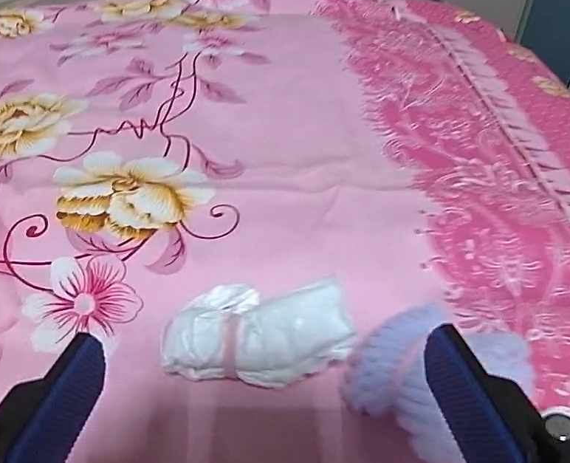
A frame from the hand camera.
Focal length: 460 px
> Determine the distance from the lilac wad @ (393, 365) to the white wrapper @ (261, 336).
2.2 in.
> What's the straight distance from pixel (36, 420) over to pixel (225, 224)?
7.4 in.
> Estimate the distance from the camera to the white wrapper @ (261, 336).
7.3 in.
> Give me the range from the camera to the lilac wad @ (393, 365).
7.0 in.
